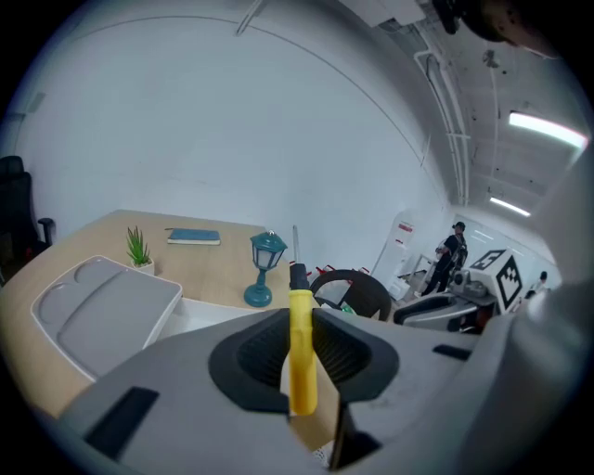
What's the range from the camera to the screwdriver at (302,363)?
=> Estimated at 9.6 centimeters.
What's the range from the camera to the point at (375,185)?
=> Estimated at 129.8 centimeters.
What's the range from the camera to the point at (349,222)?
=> Estimated at 131.7 centimeters.
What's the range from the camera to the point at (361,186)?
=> Estimated at 122.5 centimeters.
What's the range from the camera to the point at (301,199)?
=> Estimated at 101.5 centimeters.
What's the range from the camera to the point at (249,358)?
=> Estimated at 5.8 centimeters.
